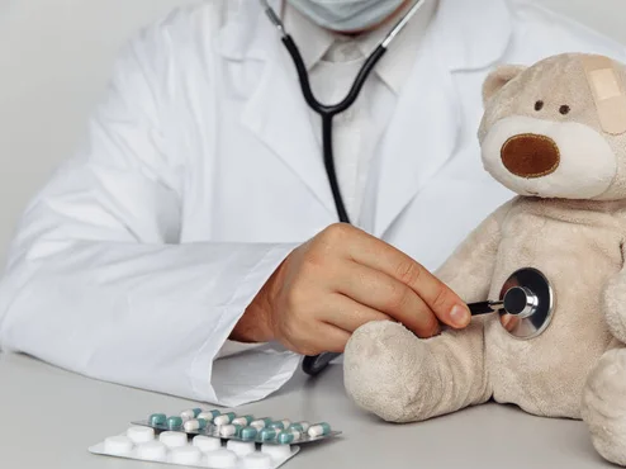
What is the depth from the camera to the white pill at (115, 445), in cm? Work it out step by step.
Edges: (103, 449), (133, 444)
Real size across the view ≈ 2.3 cm
Size in pixels = sqrt((133 - 103)^2 + (449 - 444)^2) = 30 px
Focal length ≈ 1050 px
Depth = focal length * real size / size in pixels = 1050 * 2.3 / 30 = 80.5 cm
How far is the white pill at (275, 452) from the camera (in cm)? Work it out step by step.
Edges: (261, 451), (291, 452)
Real size across the view ≈ 2.2 cm
Size in pixels = sqrt((291 - 261)^2 + (452 - 451)^2) = 30 px
Depth = focal length * real size / size in pixels = 1050 * 2.2 / 30 = 77.0 cm
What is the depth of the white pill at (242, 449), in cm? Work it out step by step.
Edges: (226, 447), (255, 450)
Real size across the view ≈ 2.2 cm
Size in pixels = sqrt((255 - 226)^2 + (450 - 447)^2) = 29 px
Depth = focal length * real size / size in pixels = 1050 * 2.2 / 29 = 79.7 cm
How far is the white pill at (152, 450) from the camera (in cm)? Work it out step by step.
Edges: (135, 449), (166, 451)
Real size across the view ≈ 2.3 cm
Size in pixels = sqrt((166 - 135)^2 + (451 - 449)^2) = 31 px
Depth = focal length * real size / size in pixels = 1050 * 2.3 / 31 = 77.9 cm
